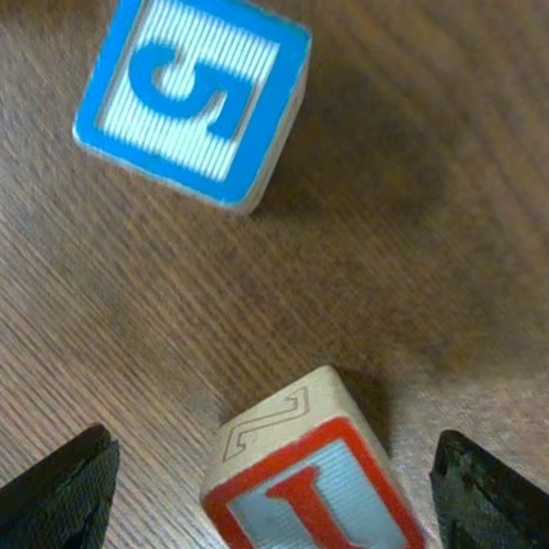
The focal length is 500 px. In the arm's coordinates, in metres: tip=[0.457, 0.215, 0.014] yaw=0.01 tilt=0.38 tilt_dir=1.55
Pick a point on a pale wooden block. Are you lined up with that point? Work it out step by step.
Pale wooden block: at (301, 490)
Where the gripper would land: (270, 455)
Offset right in the picture ≈ 0.005 m
Offset up in the picture ≈ -0.001 m
Picture right, in the arm's axes = (cos(yaw), sin(yaw)) = (cos(0.01), sin(0.01)) = (1.000, 0.010)
Picture up, in the arm's axes = (-sin(yaw), cos(yaw)) = (-0.010, 1.000)
Move = offset right * picture right + offset up * picture up = 0.005 * (1.000, 0.010) + (-0.001) * (-0.010, 1.000) = (0.005, -0.001) m
Goal = tip + move = (0.457, 0.215) + (0.005, -0.001) = (0.462, 0.214) m
Distance to move = sqrt(0.005^2 + (-0.001)^2) = 0.005 m
Lined up (within 0.02 m)? 0.005 < 0.02, so yes
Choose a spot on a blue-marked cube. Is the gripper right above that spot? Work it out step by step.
Blue-marked cube: at (189, 107)
Where the gripper would land: (270, 455)
Offset right in the picture ≈ -0.013 m
Offset up in the picture ≈ 0.061 m
Picture right, in the arm's axes = (cos(yaw), sin(yaw)) = (cos(0.01), sin(0.01)) = (1.000, 0.010)
Picture up, in the arm's axes = (-sin(yaw), cos(yaw)) = (-0.010, 1.000)
Move = offset right * picture right + offset up * picture up = -0.013 * (1.000, 0.010) + 0.061 * (-0.010, 1.000) = (-0.014, 0.061) m
Goal = tip + move = (0.457, 0.215) + (-0.014, 0.061) = (0.443, 0.276) m
Distance to move = sqrt((-0.014)^2 + 0.061^2) = 0.063 m
Lined up (within 0.02 m)? 0.063 >= 0.02, so no
